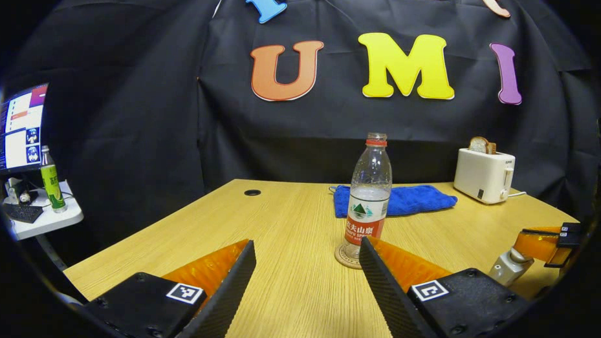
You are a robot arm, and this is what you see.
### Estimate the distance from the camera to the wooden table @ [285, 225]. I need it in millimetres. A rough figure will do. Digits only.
417

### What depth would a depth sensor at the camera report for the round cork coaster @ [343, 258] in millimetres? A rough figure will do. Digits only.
285

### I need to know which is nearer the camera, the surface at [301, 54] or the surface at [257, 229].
surface at [257, 229]

